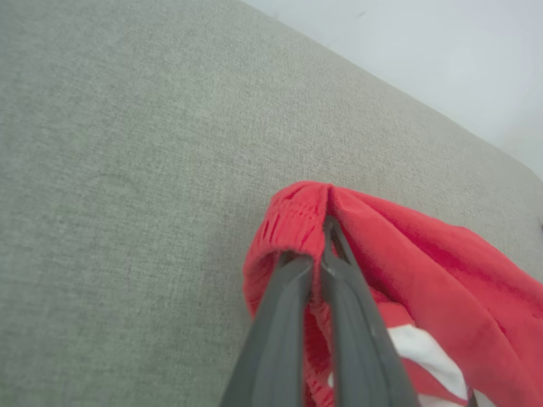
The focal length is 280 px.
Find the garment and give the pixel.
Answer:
(452,282)

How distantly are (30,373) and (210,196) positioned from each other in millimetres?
102

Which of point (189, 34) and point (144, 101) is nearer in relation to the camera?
point (144, 101)

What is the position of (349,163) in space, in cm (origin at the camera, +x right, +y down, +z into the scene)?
(6.5, -3.4, 21.9)

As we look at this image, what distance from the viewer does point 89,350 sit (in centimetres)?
11.2

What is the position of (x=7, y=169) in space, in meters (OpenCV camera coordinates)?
(-0.113, -0.015, 0.127)

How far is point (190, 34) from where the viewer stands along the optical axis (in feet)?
0.701

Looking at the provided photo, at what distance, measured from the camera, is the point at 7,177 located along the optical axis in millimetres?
125

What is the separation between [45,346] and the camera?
0.354ft

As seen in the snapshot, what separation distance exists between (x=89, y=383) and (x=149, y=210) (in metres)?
0.076

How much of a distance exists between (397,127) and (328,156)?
13.1 centimetres

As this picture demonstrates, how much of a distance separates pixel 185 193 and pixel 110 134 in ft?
0.156

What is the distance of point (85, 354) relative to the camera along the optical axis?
0.365 ft

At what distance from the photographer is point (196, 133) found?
0.565 feet

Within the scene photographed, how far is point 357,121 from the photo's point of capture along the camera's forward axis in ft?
0.834

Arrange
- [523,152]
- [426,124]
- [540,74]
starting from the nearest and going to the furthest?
[426,124] → [540,74] → [523,152]

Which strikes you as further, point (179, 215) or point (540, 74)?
point (540, 74)

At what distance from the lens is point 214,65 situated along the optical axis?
0.677 feet
